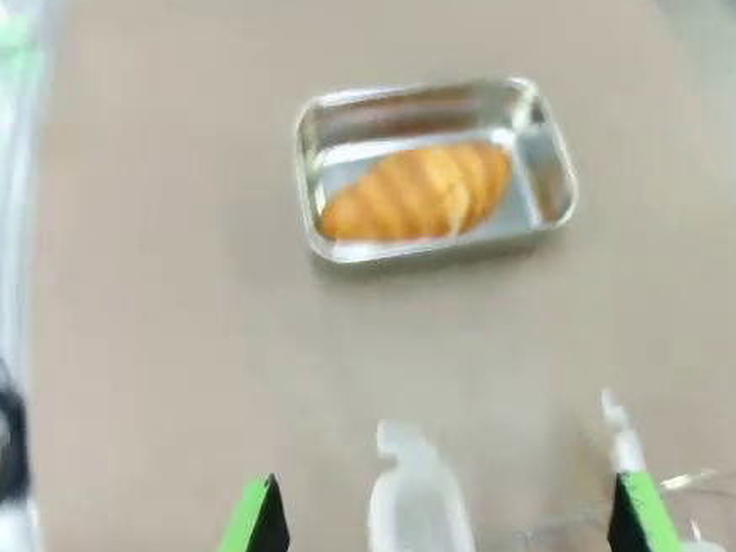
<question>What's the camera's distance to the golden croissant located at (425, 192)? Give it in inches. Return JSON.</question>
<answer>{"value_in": 16.2}</answer>
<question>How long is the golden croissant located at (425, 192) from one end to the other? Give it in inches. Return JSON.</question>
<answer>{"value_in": 5.0}</answer>
